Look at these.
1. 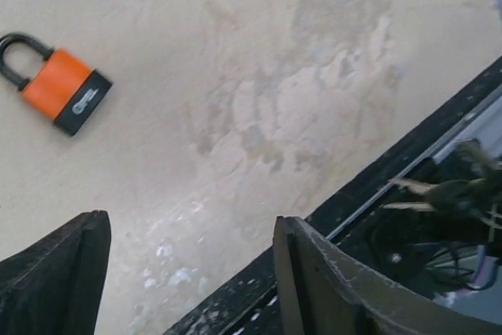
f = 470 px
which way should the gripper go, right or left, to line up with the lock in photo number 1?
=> left
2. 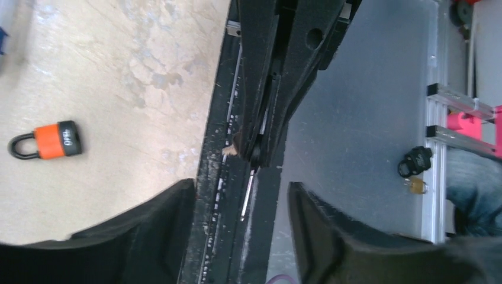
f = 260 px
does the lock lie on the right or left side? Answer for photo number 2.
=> left
